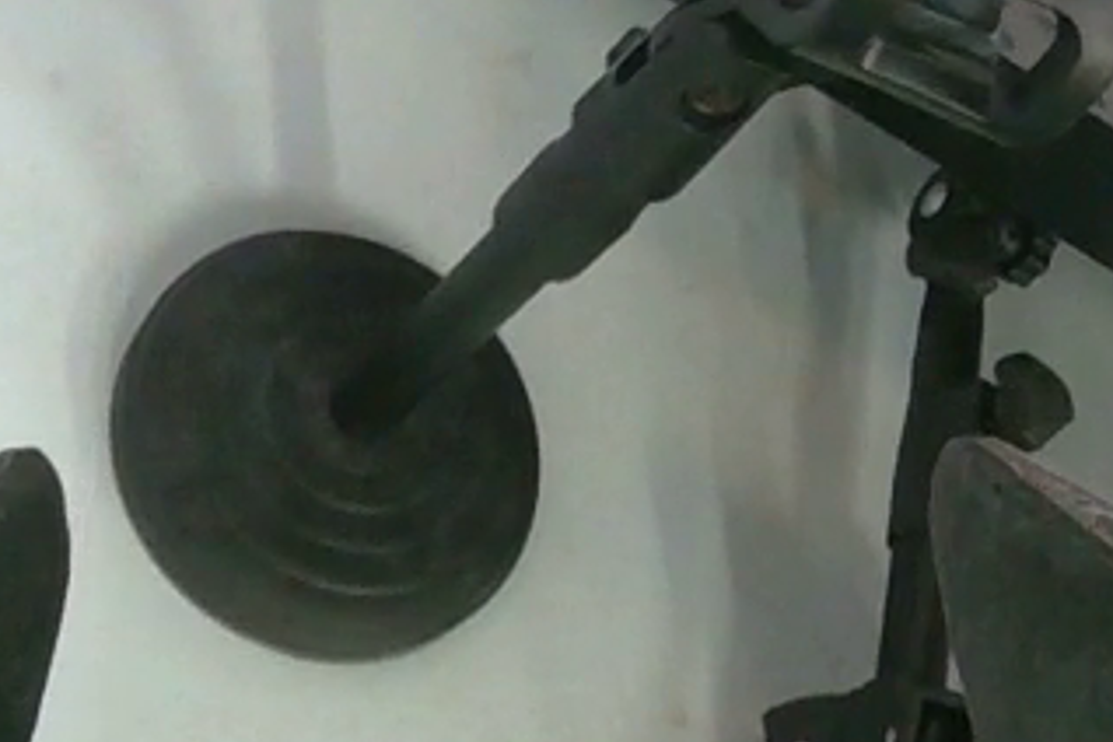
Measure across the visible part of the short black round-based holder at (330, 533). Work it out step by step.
Real span ≈ 10.9 cm
Edge pixels: (176, 286), (471, 613)
Span in the image = sqrt((471 - 176)^2 + (613 - 286)^2) = 440 px
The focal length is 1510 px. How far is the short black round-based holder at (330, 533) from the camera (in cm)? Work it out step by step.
Depth = focal length * real span / span in the image = 1510 * 10.9 / 440 = 37.4 cm
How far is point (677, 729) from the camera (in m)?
0.398
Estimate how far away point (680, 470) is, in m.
0.436
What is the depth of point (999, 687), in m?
0.129
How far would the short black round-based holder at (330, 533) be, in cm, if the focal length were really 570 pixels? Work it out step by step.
Depth = focal length * real span / span in the image = 570 * 10.9 / 440 = 14.1 cm
